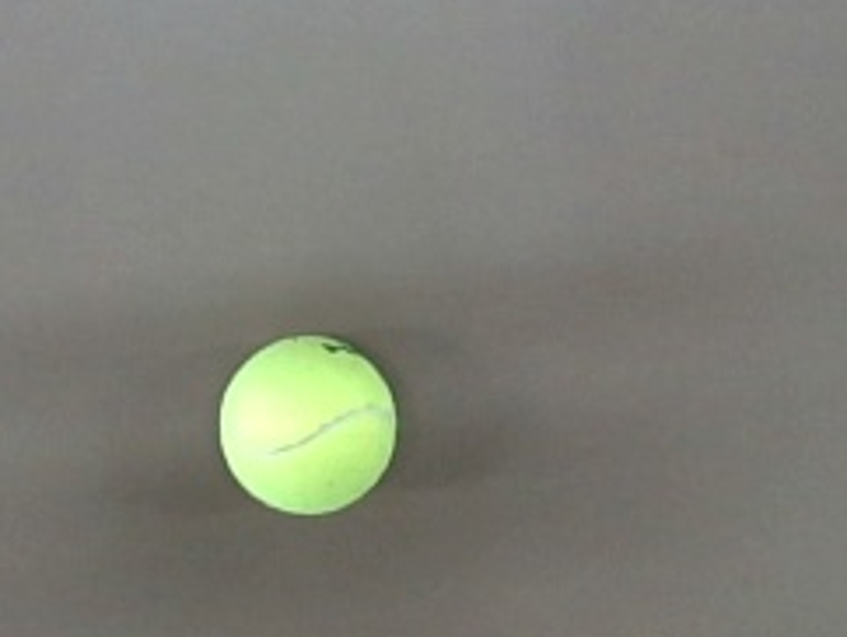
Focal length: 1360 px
Input: What width must the gripper clear to close on the tennis ball at pixel (306, 404)?
Output: 6.8 cm
Input: Distance of the tennis ball at pixel (306, 404) from the lens?
Output: 52.7 cm
